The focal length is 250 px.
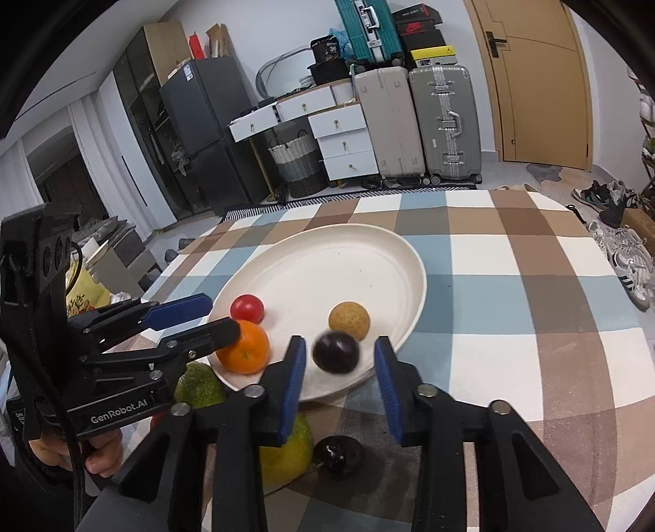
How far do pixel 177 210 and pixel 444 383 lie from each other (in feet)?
11.285

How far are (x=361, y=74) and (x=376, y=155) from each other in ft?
1.890

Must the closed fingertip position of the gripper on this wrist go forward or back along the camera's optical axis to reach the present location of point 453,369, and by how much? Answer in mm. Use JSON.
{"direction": "forward", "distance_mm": 29}

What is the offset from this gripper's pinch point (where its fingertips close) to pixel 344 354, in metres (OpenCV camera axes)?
(0.001, 0.005, 0.010)

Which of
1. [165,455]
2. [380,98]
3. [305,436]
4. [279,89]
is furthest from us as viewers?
[279,89]

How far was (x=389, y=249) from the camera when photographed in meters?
0.250

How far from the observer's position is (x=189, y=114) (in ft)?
4.984

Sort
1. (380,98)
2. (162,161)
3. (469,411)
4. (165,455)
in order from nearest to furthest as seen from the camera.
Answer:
(165,455), (469,411), (380,98), (162,161)

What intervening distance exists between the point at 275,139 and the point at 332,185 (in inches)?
25.09

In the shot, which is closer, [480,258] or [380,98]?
[480,258]

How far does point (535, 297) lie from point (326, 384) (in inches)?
7.60

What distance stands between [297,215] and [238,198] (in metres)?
1.932

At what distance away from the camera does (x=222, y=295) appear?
258 millimetres

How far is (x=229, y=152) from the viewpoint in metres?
1.718

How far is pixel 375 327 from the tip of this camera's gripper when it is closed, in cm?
7.9

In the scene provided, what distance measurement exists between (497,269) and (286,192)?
2.070m

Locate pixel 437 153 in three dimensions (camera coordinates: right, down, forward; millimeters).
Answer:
(613, -817, 1348)

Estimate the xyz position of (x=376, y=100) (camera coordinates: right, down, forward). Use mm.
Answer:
(223, -1112, 1221)

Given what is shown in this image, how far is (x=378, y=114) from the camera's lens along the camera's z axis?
1.292 m

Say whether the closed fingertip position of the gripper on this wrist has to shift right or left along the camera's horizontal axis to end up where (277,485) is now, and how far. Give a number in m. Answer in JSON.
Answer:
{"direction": "left", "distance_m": 0.036}

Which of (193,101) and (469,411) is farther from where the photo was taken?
(193,101)

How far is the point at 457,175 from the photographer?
1394 mm

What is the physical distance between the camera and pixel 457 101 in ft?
3.472

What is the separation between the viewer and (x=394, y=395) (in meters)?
0.074

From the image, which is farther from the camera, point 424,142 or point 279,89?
point 279,89

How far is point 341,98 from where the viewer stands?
1305 millimetres

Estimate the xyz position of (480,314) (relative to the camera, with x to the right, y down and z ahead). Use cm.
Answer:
(11.6, 2.7, 18.3)
